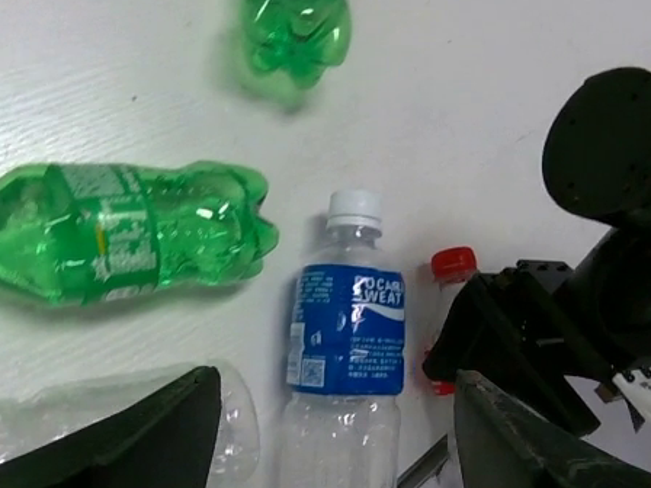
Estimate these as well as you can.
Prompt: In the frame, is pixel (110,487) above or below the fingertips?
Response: below

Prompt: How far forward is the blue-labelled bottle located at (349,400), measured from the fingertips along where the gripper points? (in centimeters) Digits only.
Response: 8

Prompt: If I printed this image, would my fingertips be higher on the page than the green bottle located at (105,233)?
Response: no

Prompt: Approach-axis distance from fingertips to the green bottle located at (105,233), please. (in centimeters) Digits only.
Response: 9

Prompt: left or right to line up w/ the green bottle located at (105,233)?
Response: left

